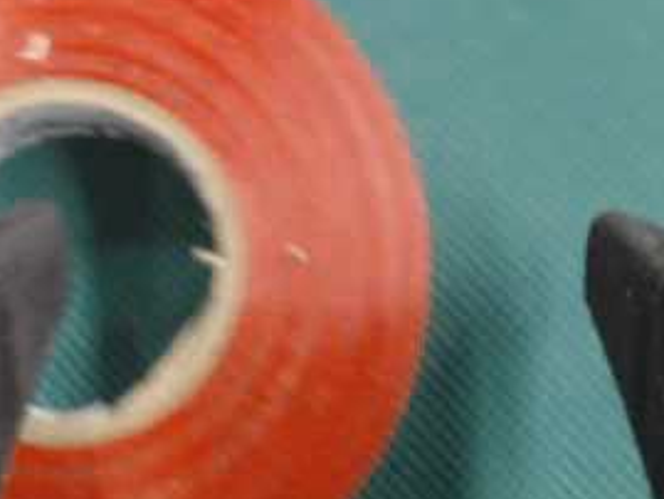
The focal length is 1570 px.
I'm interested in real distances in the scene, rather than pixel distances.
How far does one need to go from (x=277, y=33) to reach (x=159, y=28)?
0.040ft

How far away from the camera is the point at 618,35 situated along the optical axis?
0.600 feet

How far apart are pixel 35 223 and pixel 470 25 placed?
57 millimetres

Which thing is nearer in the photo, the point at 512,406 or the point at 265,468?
the point at 265,468

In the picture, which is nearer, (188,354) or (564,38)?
(188,354)

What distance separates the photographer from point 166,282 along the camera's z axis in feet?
0.577

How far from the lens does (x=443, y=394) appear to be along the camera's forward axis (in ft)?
0.580

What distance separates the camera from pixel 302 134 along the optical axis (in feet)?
0.524

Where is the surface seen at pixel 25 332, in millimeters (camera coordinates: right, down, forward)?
(-31, 8, 156)

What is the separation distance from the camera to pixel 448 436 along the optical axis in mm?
176

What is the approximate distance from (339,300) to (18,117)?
0.128ft

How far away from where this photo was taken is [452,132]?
0.591ft

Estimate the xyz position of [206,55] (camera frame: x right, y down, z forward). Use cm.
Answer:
(-1.3, -2.0, 16.0)

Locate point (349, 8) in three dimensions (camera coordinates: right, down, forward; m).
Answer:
(0.002, -0.028, 0.181)

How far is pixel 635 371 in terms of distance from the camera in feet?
0.482

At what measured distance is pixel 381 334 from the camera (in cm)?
15.8

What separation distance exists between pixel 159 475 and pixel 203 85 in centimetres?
3.9

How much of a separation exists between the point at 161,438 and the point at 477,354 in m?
0.040

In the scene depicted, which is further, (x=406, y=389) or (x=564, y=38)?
(x=564, y=38)

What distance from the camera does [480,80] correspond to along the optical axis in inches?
7.13
